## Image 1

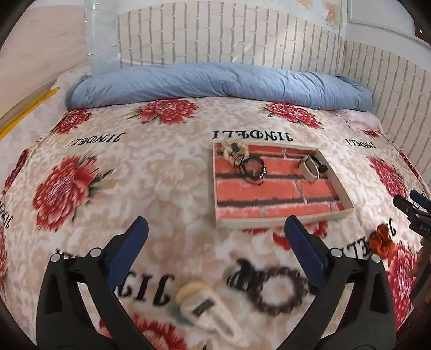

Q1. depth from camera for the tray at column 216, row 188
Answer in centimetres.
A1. 33.2 centimeters

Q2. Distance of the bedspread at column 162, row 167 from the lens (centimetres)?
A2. 39.2 centimeters

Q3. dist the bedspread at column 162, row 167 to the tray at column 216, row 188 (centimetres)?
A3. 15.1 centimeters

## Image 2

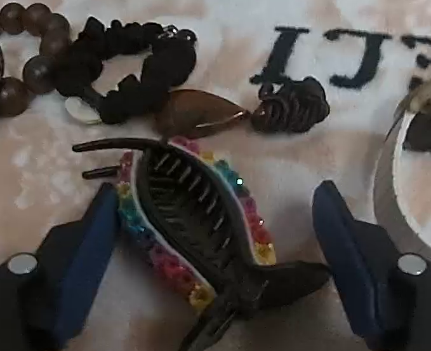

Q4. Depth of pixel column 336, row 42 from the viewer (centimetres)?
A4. 18.9 centimeters

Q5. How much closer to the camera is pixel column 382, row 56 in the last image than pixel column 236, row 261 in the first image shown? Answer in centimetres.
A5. 6.2 centimeters

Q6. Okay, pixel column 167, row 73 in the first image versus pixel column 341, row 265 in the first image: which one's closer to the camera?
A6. pixel column 341, row 265 in the first image

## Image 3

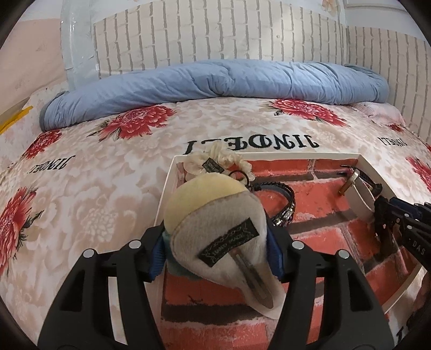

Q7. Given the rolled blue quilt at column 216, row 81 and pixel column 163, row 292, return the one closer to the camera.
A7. pixel column 163, row 292

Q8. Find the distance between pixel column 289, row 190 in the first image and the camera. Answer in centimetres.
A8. 35.9 centimeters

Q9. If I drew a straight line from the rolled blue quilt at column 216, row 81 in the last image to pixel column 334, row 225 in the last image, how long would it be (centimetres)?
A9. 57.3 centimeters

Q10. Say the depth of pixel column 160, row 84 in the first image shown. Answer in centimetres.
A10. 69.6 centimeters

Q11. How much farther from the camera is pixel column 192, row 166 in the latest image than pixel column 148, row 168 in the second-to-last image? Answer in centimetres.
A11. 8.8 centimeters

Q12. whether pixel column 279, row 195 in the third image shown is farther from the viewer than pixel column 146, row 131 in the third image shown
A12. no

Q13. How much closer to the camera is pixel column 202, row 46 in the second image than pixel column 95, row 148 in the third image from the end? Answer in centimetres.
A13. 24.4 centimeters

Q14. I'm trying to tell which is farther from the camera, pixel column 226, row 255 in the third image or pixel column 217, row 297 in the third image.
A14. pixel column 217, row 297 in the third image

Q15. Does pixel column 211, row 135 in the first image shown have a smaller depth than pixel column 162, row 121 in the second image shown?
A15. no

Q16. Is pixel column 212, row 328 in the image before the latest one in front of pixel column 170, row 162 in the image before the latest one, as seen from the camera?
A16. yes

